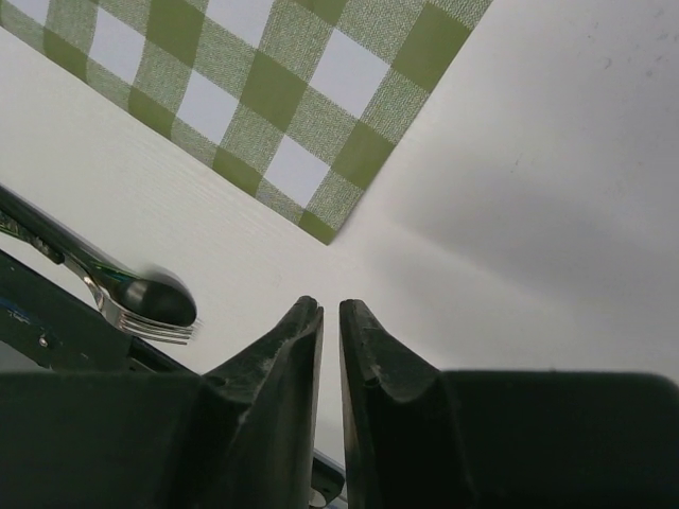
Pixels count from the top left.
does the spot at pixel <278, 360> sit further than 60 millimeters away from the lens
yes
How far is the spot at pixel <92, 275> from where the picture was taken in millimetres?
270
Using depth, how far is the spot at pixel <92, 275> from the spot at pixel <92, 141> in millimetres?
91
